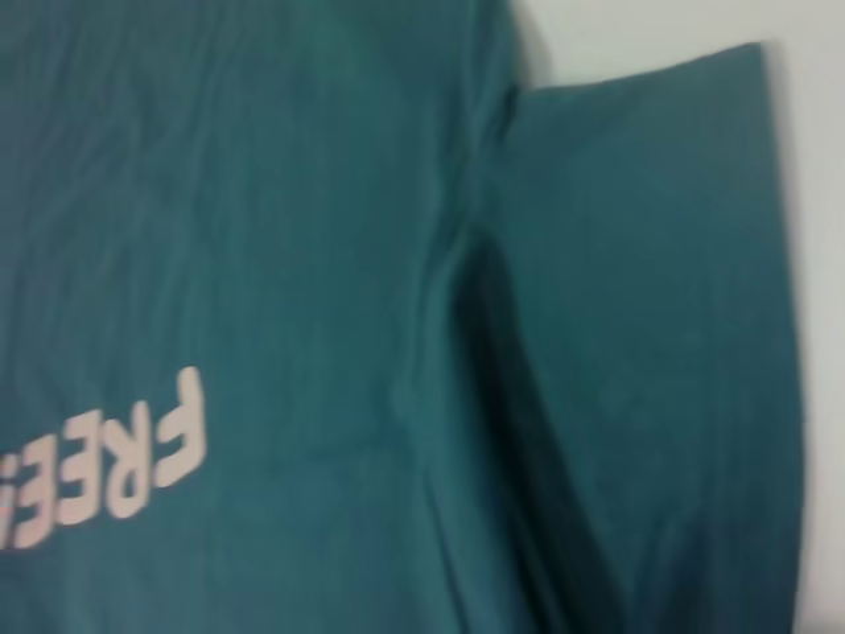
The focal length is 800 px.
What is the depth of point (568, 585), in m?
0.221
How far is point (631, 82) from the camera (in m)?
0.250
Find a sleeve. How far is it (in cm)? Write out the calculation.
Pixel: (626, 304)
Edges: (475, 369), (794, 335)
Size in the image = √((794 - 475)² + (369 - 335)²) = 321 px
True size ≈ 9.2 cm
Depth = focal length × true size / size in the image = 800 × 9.2 / 321 = 22.9 cm
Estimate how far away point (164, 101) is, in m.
0.426
